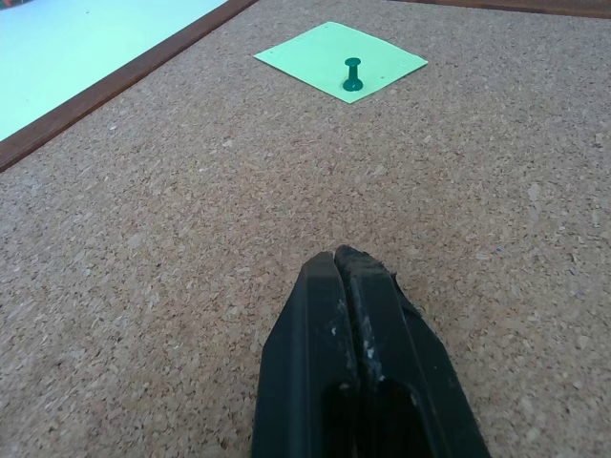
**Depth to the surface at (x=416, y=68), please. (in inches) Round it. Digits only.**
7

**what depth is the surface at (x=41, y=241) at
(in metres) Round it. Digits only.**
0.13

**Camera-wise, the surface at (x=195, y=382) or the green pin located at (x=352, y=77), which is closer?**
surface at (x=195, y=382)

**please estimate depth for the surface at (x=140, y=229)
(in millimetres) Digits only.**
124

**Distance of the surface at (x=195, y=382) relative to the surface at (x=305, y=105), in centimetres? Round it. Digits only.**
12

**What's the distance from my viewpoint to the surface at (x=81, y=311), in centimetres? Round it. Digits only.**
11

